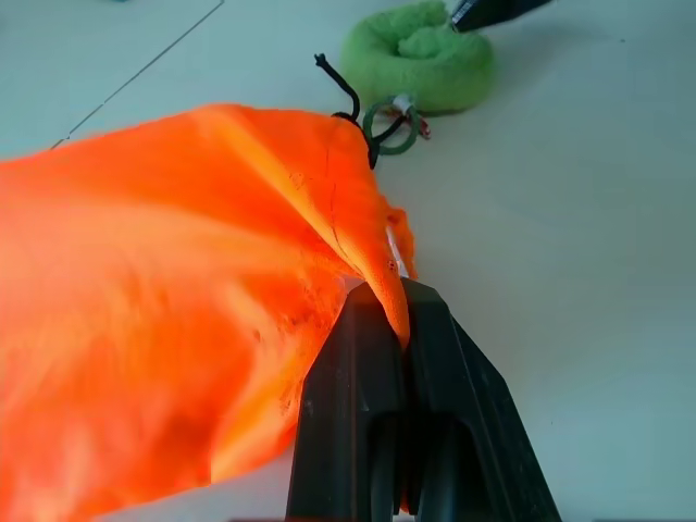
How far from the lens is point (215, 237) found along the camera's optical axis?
122mm

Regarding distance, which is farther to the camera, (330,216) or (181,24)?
(181,24)

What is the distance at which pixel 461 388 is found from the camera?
0.063m

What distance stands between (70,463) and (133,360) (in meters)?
0.035

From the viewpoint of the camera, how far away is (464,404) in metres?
0.062

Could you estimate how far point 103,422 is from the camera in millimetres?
133

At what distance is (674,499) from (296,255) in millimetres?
117

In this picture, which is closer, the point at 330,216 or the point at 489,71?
the point at 330,216

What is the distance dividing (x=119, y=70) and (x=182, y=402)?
25.0 cm

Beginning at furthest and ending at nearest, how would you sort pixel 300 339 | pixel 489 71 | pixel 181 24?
pixel 181 24 → pixel 489 71 → pixel 300 339

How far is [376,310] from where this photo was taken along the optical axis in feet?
0.248

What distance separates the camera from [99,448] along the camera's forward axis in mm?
130

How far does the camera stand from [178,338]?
0.429 feet

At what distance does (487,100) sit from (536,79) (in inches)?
1.00

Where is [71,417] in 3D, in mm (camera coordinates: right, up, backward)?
(-88, -49, -136)

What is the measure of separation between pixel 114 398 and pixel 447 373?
4.54 inches

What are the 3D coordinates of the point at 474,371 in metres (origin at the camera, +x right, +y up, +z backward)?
(0.020, -0.017, -0.066)

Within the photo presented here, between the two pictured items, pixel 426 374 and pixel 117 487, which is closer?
pixel 426 374

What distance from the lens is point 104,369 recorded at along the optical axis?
138 mm

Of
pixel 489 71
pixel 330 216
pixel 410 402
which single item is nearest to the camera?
pixel 410 402

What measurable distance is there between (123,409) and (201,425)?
0.027 metres

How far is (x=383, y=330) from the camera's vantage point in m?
0.072

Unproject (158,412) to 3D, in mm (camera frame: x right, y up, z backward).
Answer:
(-57, -46, -130)
